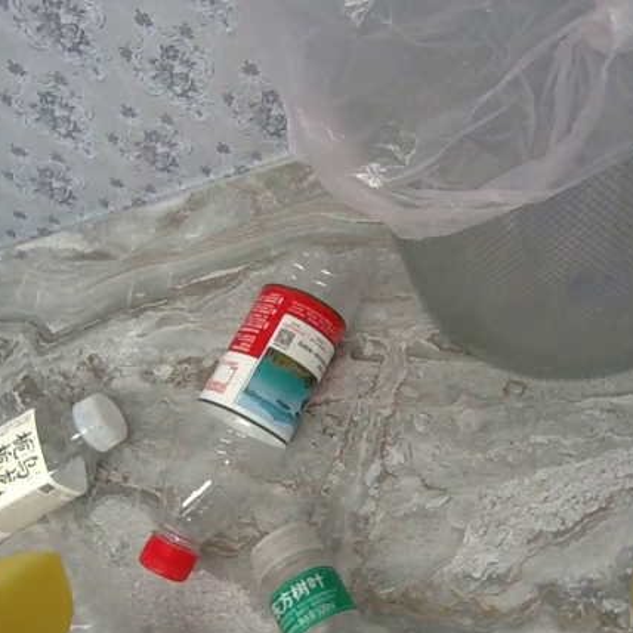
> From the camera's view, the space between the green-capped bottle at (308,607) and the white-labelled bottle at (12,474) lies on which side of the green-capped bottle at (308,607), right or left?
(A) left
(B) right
(A)
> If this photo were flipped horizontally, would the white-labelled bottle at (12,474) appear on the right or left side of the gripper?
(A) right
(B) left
(A)
